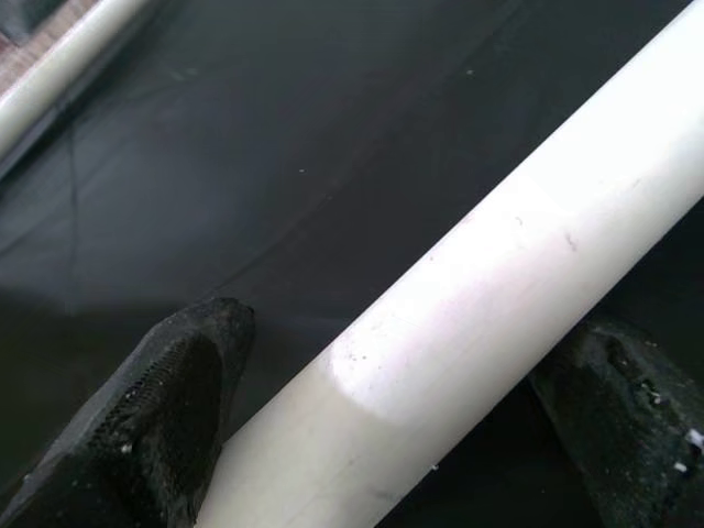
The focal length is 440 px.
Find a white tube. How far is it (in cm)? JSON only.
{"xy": [462, 286], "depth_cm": 7.9}
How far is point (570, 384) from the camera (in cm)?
8.0
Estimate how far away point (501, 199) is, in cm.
8.4
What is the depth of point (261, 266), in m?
0.139
